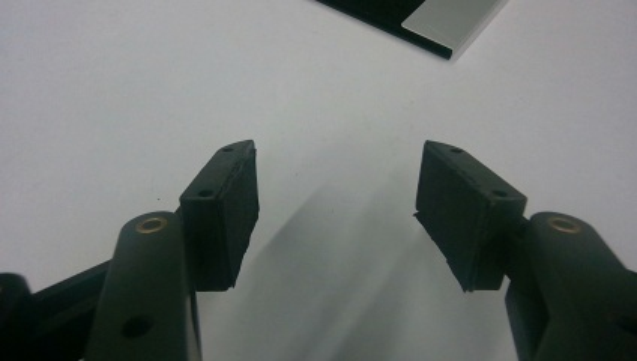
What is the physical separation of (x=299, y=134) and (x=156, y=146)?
6.2 centimetres

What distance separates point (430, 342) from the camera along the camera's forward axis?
0.322 feet

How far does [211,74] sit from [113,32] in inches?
2.86

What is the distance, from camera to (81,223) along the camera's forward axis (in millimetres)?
125

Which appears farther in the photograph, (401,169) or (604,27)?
(604,27)

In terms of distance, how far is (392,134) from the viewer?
13.7cm

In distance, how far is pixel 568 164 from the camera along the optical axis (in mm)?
125

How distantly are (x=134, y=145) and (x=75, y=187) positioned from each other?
0.028 m

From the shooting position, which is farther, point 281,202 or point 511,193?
point 281,202

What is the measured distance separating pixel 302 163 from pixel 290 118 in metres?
0.024

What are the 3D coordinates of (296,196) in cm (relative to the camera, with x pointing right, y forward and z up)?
(-0.8, 12.5, -0.6)

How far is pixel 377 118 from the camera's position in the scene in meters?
0.141

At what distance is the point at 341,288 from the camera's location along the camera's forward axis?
0.353 ft

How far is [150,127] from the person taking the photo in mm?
147

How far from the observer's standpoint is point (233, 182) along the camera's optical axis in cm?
7.9

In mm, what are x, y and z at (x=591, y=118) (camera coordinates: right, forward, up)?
(113, 135, 26)
